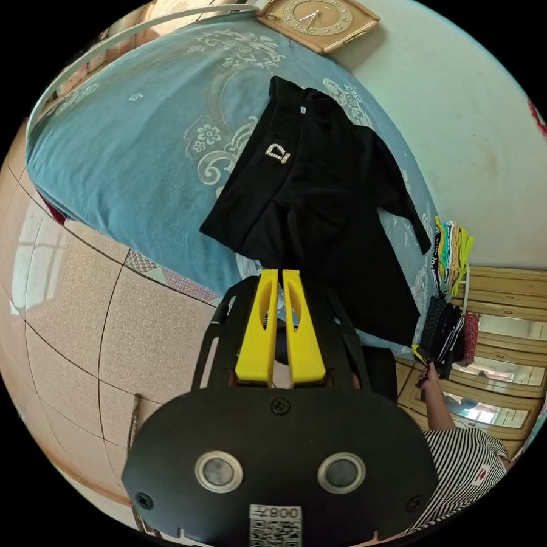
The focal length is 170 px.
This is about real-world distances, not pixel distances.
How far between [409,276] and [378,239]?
423mm

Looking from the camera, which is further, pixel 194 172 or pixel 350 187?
pixel 350 187

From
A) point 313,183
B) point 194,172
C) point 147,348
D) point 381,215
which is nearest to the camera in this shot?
point 194,172

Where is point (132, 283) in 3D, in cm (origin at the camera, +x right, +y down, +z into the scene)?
(-79.4, 5.2, 76.7)

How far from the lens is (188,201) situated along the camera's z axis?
0.858ft

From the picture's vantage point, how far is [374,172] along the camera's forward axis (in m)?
0.481

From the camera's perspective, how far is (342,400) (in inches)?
1.79

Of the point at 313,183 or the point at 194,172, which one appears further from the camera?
the point at 313,183

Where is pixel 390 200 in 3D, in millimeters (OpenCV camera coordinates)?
(462, -294, 546)

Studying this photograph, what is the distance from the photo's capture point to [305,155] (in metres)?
0.353

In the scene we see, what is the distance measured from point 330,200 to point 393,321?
0.606 meters

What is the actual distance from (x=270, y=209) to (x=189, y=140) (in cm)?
21.5

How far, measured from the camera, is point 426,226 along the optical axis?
89.0cm

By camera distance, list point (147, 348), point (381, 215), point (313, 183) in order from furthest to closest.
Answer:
point (147, 348), point (381, 215), point (313, 183)

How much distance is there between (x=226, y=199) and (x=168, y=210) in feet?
0.339

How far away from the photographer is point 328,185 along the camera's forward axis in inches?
15.08

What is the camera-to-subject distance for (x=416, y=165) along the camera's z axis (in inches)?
31.67

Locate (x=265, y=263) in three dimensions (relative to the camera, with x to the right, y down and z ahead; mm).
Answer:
(-15, -19, 320)

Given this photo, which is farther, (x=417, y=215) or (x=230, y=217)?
(x=417, y=215)

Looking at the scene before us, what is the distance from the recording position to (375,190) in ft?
1.644

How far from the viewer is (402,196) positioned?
1.946 ft

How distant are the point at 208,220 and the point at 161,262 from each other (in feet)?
0.376

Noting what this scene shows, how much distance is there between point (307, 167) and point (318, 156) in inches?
2.42
